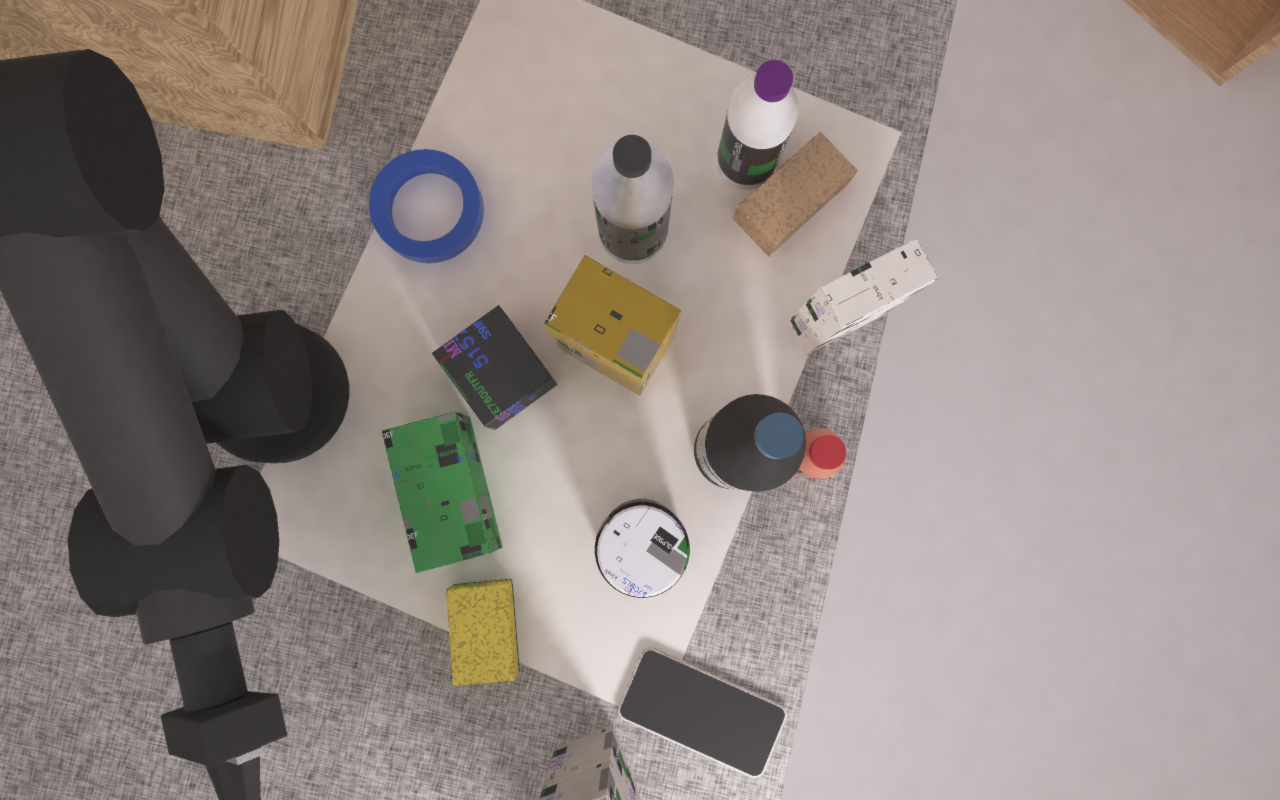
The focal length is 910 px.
closer to viewer the box at column 612, row 325 vs the phone at column 702, row 712: the box
viewer distance to the point at column 227, row 557: 26.4 in
depth at the point at column 1134, row 175: 65.9 in
the point at column 792, row 144 depth: 36.2 in
